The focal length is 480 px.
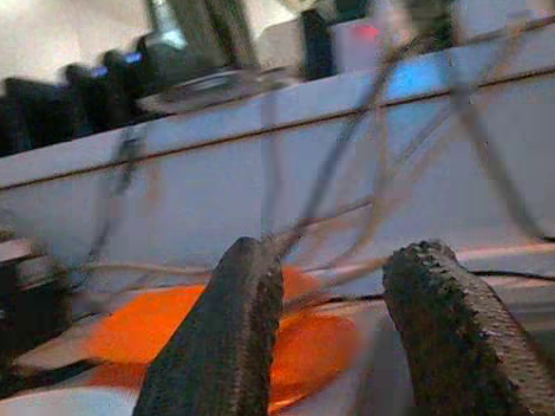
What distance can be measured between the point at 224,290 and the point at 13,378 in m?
0.440

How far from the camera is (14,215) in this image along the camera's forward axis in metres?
0.649

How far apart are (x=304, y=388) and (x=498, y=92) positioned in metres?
0.311

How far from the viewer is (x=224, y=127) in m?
0.507

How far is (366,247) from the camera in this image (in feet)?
1.616

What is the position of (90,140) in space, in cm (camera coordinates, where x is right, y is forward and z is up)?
(-21.7, 56.3, 7.9)

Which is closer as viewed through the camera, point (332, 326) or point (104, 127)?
point (332, 326)

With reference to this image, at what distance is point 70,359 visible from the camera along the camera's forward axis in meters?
0.485

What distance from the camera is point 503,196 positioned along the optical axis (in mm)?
441

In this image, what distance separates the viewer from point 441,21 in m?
0.445

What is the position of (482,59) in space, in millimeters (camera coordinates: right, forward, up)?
(176, 405, 127)

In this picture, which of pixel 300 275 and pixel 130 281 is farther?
pixel 130 281

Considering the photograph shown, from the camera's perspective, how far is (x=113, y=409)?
0.676ft

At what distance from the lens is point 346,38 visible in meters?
0.516

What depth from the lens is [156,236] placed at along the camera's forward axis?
1.862 feet

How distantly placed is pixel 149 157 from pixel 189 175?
0.055 meters

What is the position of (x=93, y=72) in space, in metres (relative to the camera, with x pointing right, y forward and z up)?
(-0.245, 0.651, 0.180)

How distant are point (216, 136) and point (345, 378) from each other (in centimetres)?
28.9

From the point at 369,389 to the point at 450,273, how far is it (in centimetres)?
26.4

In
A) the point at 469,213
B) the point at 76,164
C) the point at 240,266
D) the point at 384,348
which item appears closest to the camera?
the point at 240,266

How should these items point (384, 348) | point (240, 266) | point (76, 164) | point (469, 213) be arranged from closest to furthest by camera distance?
point (240, 266)
point (384, 348)
point (469, 213)
point (76, 164)

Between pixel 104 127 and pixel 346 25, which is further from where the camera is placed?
pixel 104 127

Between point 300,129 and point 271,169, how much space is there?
0.173 ft
